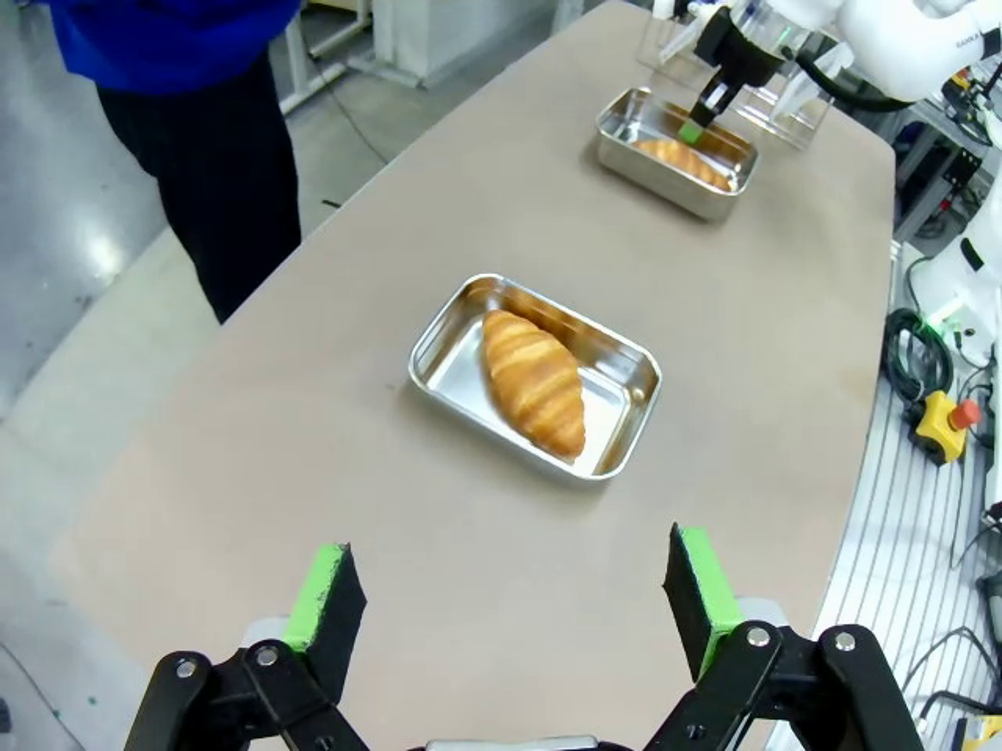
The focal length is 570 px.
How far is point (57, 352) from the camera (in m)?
1.404
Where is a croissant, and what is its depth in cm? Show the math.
Position in the image: (534, 376)
Opposite edges: (493, 393), (578, 374)
Size in pixels = √((578 - 493)² + (393 - 374)²) = 87 px
Real size ≈ 7.2 cm
Depth = focal length · real size / size in pixels = 570 · 7.2 / 87 = 47.2 cm
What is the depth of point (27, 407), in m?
1.311
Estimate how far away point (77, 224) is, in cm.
162.7
